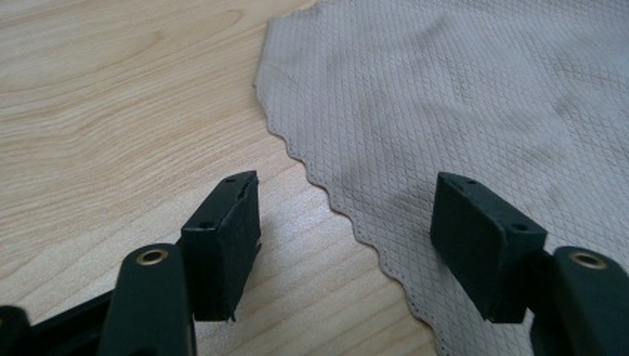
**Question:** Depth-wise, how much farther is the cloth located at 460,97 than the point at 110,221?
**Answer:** 3.0 centimetres

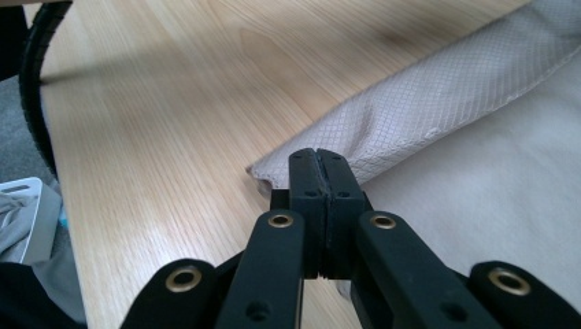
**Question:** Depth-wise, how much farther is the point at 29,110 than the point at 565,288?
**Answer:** 8.6 centimetres

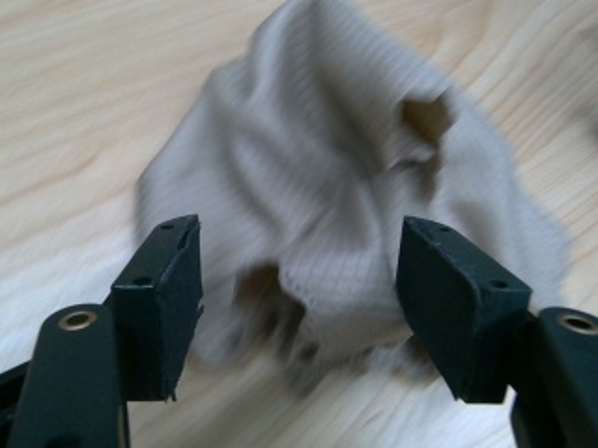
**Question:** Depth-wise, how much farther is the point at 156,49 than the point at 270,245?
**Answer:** 5.4 centimetres

